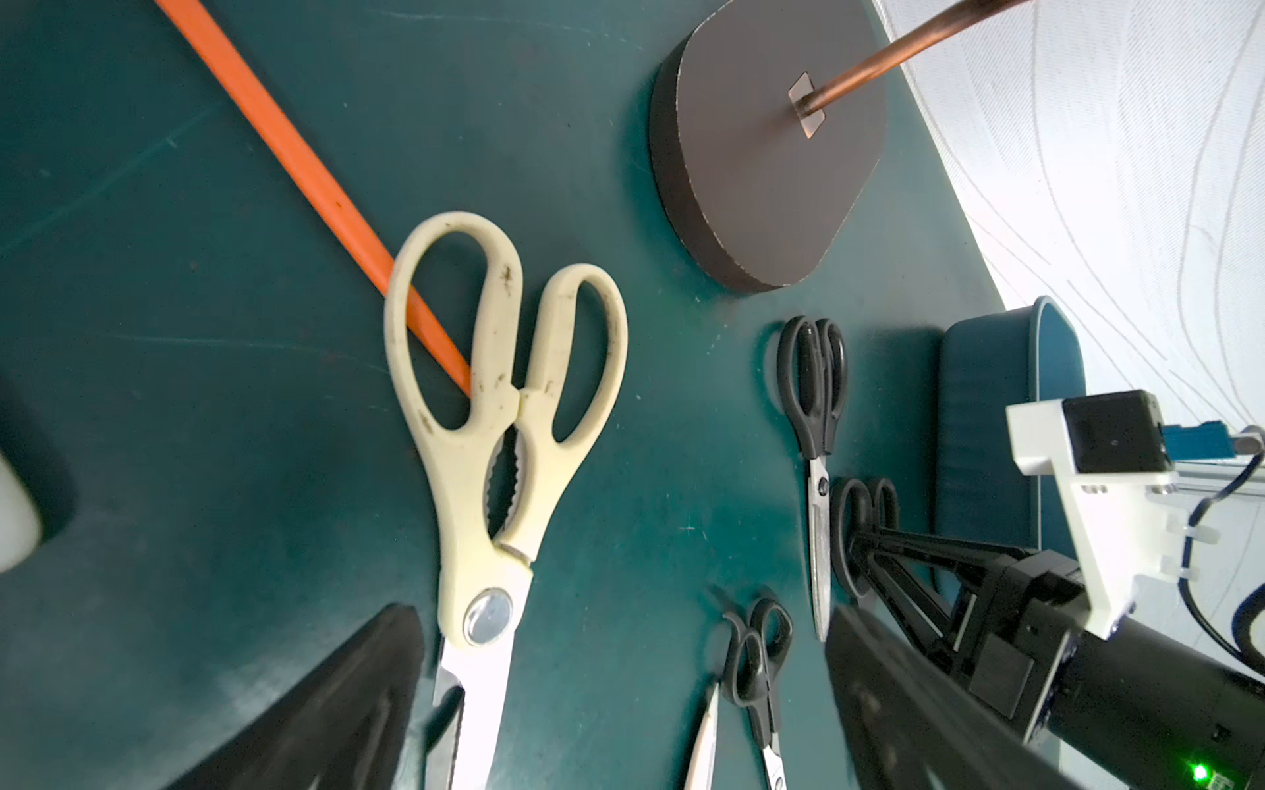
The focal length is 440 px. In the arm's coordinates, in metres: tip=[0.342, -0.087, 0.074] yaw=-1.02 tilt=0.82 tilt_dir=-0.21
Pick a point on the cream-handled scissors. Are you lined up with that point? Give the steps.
Cream-handled scissors: pixel (485, 566)
Where the gripper would land if it went straight down: (526, 571)
Offset right in the image: about -0.013 m
Offset up in the image: about 0.004 m
Image right, in the arm's axes = (cos(yaw), sin(yaw)) = (cos(-1.02), sin(-1.02)) = (0.523, -0.852)
Image up, in the arm's axes = (-sin(yaw), cos(yaw)) = (0.852, 0.523)
Move = offset right * image right + offset up * image up = -0.013 * (0.523, -0.852) + 0.004 * (0.852, 0.523) = (-0.003, 0.013) m
New position = tip + move = (0.342, -0.087) + (-0.003, 0.013) = (0.339, -0.074) m
Distance to move = sqrt((-0.003)^2 + 0.013^2) = 0.013 m
Lined up (within 0.02 m)? 0.013 < 0.02, so yes
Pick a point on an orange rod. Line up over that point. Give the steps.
Orange rod: pixel (336, 199)
Where the gripper would land if it went straight down: (526, 571)
Offset right in the image: about -0.052 m
Offset up in the image: about 0.098 m
Image right, in the arm's axes = (cos(yaw), sin(yaw)) = (cos(-1.02), sin(-1.02)) = (0.523, -0.852)
Image up, in the arm's axes = (-sin(yaw), cos(yaw)) = (0.852, 0.523)
Move = offset right * image right + offset up * image up = -0.052 * (0.523, -0.852) + 0.098 * (0.852, 0.523) = (0.056, 0.096) m
New position = tip + move = (0.342, -0.087) + (0.056, 0.096) = (0.398, 0.009) m
Distance to move = sqrt(0.056^2 + 0.096^2) = 0.111 m
Lined up before moving (within 0.02 m)? 0.111 >= 0.02, so no
